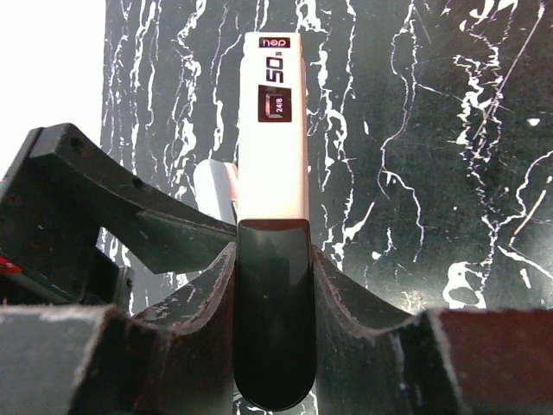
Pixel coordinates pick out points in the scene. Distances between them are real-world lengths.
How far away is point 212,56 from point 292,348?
0.339 m

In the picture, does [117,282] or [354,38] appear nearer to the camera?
[117,282]

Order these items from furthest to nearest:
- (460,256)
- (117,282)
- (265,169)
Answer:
1. (460,256)
2. (117,282)
3. (265,169)

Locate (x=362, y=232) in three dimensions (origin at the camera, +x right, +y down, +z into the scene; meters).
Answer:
(0.063, 0.016, 0.257)

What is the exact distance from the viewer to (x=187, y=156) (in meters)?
0.394

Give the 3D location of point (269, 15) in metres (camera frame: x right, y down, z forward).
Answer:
(-0.010, -0.183, 0.313)

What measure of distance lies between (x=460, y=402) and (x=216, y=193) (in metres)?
0.280

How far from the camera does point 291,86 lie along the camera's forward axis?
13.3 centimetres

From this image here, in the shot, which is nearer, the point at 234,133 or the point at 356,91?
the point at 356,91

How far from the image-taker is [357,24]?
10.14 inches

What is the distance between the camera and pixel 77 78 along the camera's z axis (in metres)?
0.542

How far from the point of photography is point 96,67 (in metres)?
0.548

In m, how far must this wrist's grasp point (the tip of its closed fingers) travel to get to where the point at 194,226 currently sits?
0.047

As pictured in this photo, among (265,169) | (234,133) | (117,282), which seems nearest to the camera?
(265,169)

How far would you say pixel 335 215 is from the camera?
0.890ft

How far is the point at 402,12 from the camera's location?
236 mm

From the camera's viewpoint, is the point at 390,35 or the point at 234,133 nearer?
the point at 390,35

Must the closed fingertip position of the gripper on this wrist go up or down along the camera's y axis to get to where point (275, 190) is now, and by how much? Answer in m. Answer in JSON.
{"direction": "up", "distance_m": 0.027}

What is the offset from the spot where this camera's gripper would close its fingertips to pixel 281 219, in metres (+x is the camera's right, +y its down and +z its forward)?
(0.002, -0.017, -0.029)

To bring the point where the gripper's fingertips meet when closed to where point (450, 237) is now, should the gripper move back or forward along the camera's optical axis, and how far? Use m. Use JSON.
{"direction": "forward", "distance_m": 0.069}

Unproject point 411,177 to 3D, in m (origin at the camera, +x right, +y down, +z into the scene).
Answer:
(0.091, -0.023, 0.234)

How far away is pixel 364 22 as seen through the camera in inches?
10.00

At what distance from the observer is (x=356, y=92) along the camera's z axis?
0.259 meters

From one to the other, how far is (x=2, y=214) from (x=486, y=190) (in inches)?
9.43

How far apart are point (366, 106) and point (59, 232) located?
0.698 feet

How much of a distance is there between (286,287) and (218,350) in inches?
1.25

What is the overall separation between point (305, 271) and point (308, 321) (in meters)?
0.017
